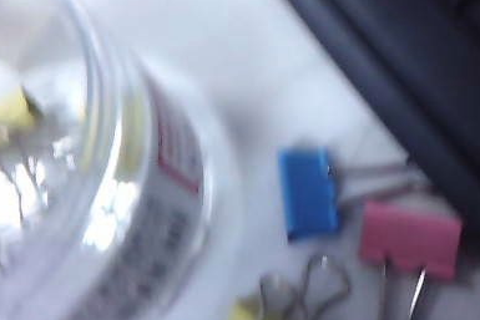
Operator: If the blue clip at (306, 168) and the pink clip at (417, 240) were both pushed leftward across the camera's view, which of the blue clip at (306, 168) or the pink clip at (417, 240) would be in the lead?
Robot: The blue clip
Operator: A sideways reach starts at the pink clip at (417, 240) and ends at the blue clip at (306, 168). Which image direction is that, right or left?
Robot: Left
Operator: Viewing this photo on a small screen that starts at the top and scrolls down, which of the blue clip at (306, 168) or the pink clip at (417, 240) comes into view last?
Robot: The pink clip
